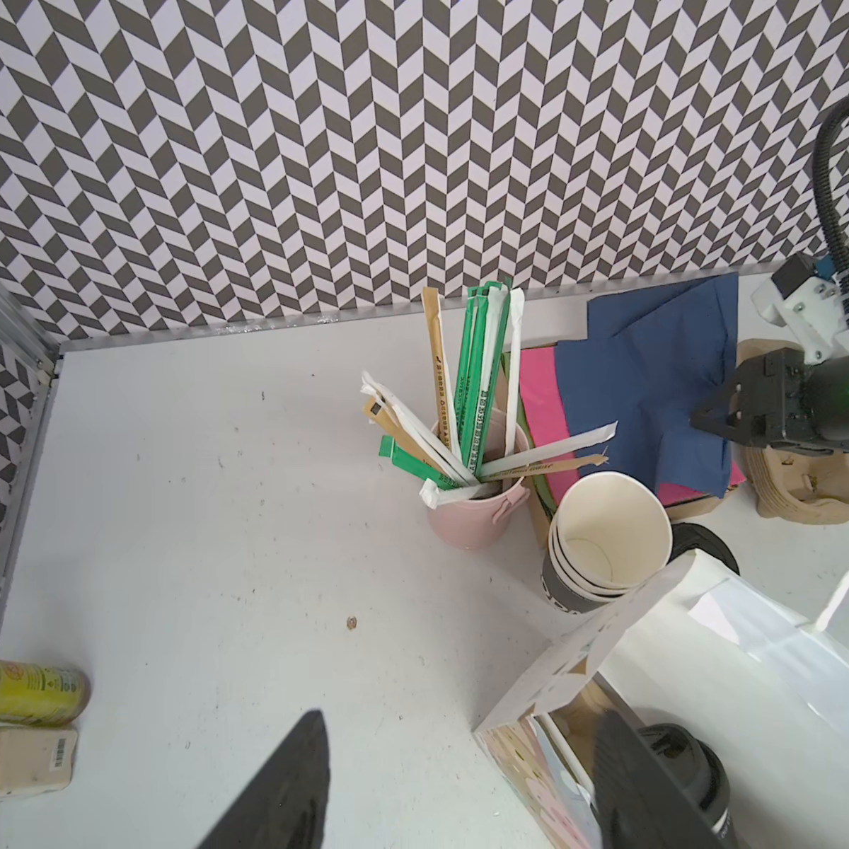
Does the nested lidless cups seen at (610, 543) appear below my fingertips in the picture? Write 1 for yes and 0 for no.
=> 0
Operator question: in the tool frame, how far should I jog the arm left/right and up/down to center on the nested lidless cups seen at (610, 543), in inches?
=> Right: 6.0 in / down: 6.6 in
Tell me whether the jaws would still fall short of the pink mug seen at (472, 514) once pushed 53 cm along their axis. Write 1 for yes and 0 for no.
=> 0
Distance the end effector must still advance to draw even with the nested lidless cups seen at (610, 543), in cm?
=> About 28.4 cm
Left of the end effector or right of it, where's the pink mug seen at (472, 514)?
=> Right
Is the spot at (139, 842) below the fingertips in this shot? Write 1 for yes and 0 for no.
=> 1
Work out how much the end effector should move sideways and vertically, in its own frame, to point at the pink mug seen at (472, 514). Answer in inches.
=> Right: 1.3 in / down: 6.1 in
